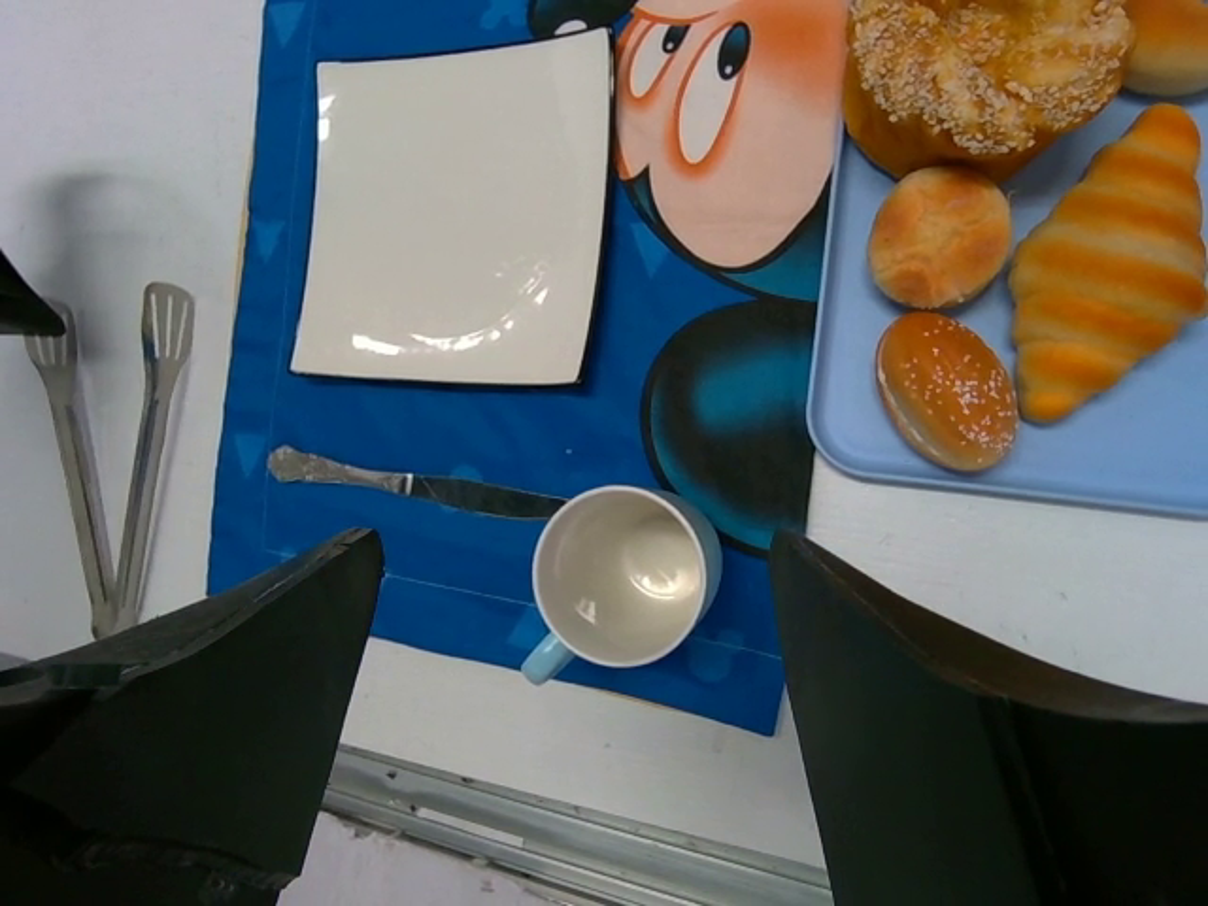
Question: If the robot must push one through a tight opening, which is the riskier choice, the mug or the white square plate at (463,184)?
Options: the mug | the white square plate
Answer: the white square plate

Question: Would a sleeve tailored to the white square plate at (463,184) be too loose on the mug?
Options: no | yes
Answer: yes

